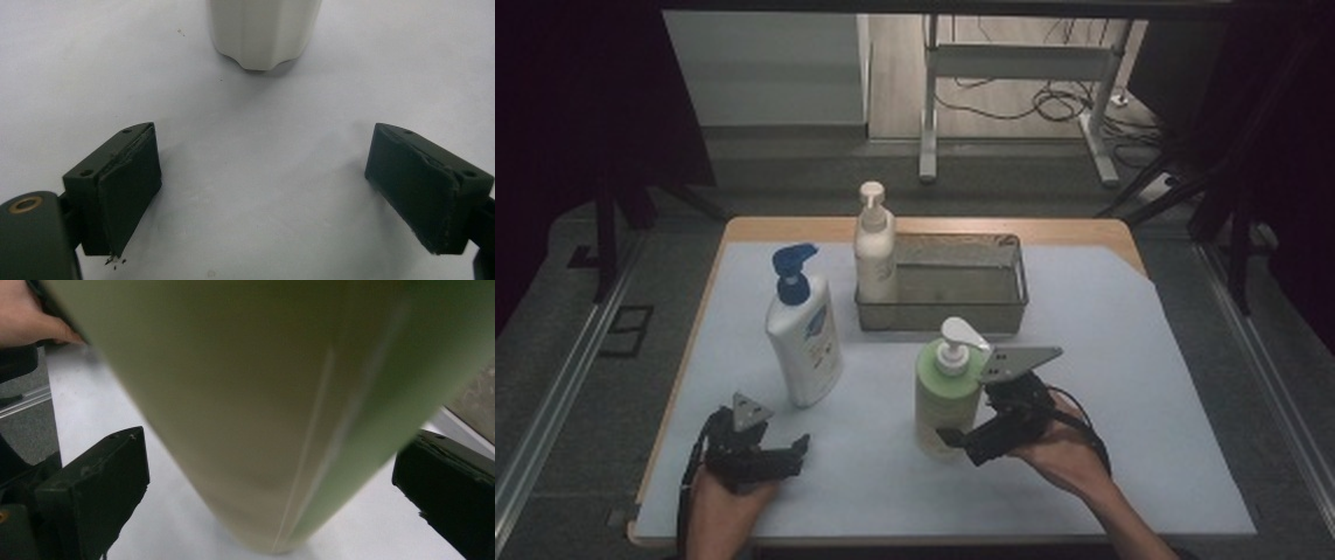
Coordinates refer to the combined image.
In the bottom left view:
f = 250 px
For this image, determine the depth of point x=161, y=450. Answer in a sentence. Along the camera's viewing axis, point x=161, y=450 is 0.215 metres out.
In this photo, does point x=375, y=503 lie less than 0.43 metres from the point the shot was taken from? Yep.
